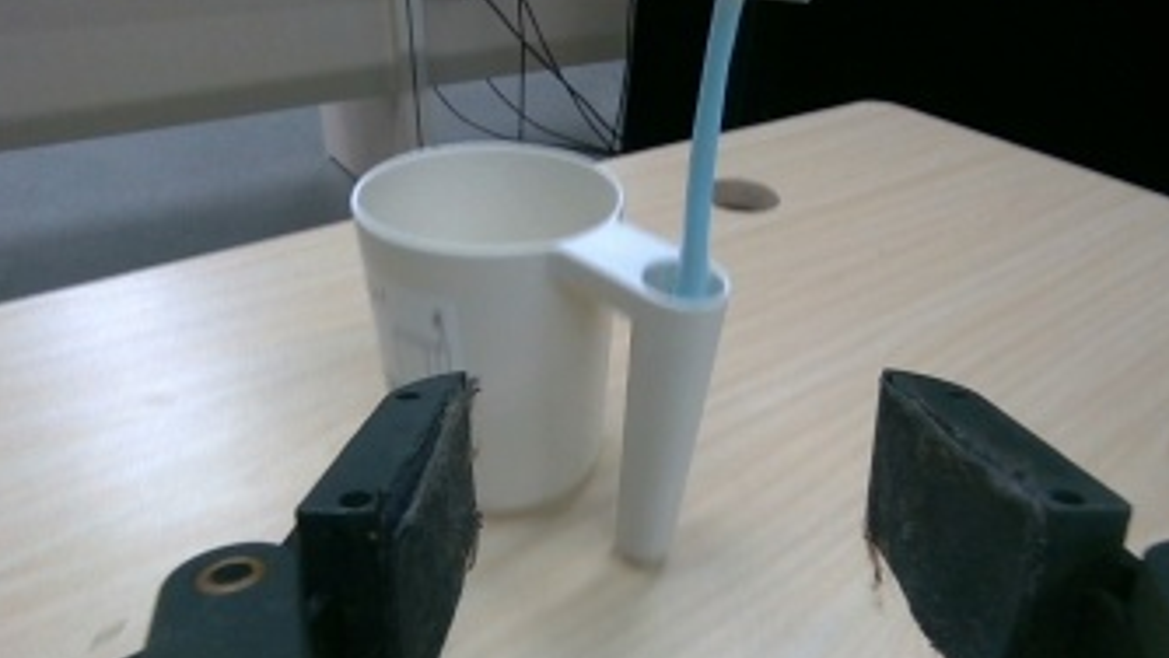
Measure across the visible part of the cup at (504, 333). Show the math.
Actual size ≈ 9.2 cm
Edges: (374, 302), (708, 382)
Size in pixels = √((708 - 374)² + (382 - 302)²) = 343 px
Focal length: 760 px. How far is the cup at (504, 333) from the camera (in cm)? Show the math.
Depth = focal length · actual size / size in pixels = 760 · 9.2 / 343 = 20.4 cm
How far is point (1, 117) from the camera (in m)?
1.214
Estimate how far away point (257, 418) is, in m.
0.277
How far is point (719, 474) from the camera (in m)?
0.267
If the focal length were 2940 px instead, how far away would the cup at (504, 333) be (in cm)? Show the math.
Depth = focal length · actual size / size in pixels = 2940 · 9.2 / 343 = 78.9 cm
